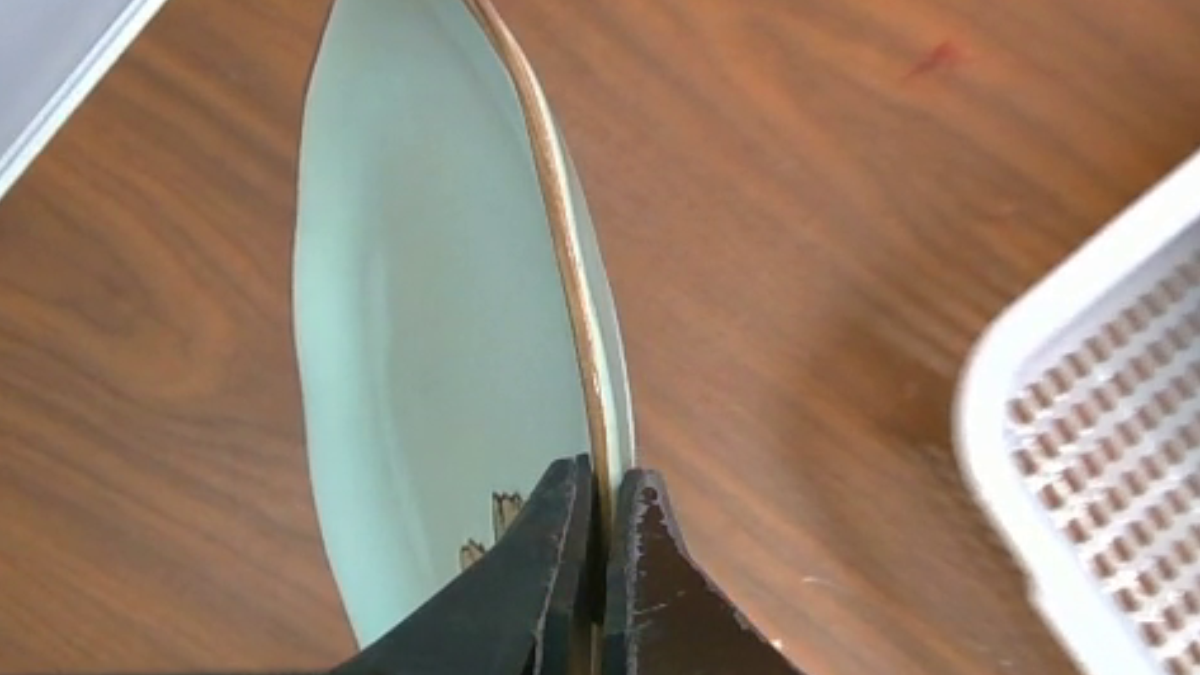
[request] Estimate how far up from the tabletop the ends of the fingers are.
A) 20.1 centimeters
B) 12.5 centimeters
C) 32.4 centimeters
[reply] A
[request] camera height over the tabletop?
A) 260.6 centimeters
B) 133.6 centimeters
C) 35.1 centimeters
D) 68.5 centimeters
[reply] C
